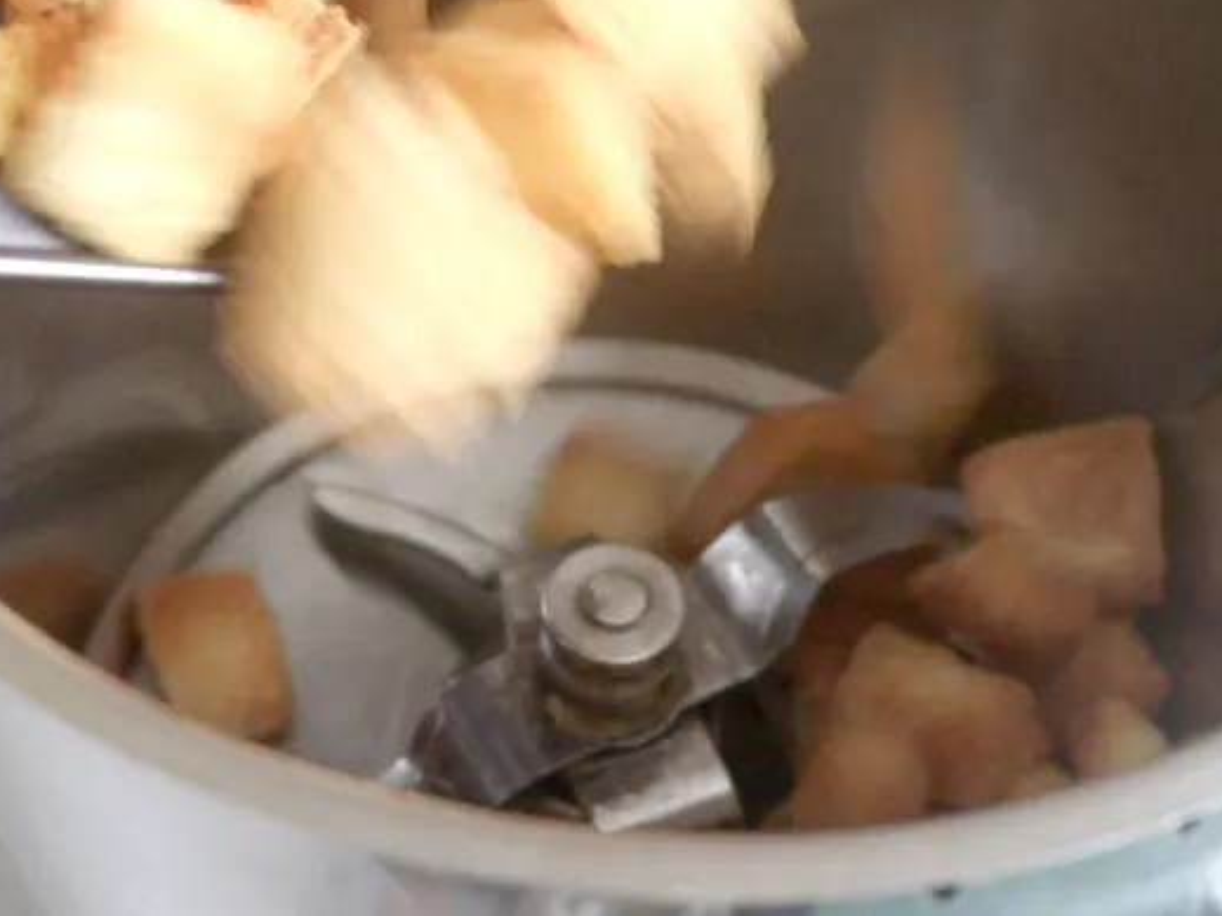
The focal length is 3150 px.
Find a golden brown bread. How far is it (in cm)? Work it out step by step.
Location: (394, 271)
Edges: (352, 60), (436, 441)
Apparent size = √((436 - 352)² + (441 - 60)²) = 390 px
Physical size ≈ 3.1 cm
Depth = focal length × physical size / apparent size = 3150 × 3.1 / 390 = 25.0 cm
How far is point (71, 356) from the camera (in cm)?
29.4
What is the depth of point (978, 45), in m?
0.322
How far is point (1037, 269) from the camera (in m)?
0.325
